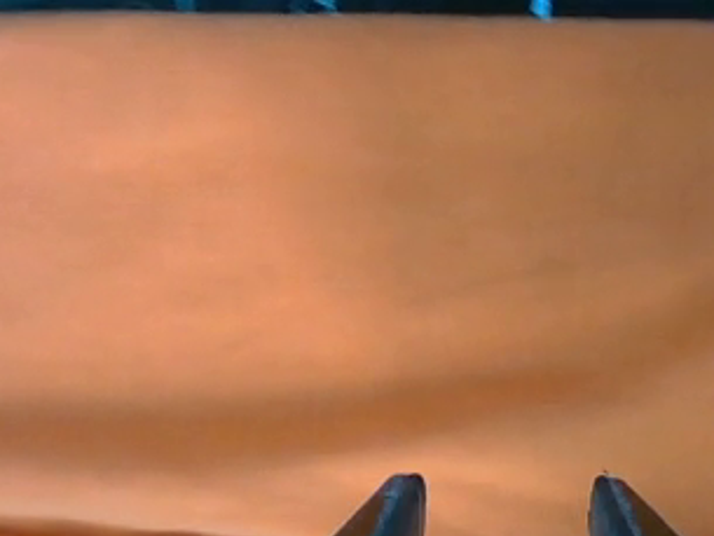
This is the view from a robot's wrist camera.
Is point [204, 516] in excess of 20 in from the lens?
No.
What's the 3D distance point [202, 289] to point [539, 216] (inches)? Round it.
3 in.
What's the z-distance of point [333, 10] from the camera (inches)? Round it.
7 in.
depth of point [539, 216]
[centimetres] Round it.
18 cm.
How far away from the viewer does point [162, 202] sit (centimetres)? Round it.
20 cm.
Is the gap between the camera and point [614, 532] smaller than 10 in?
Yes.
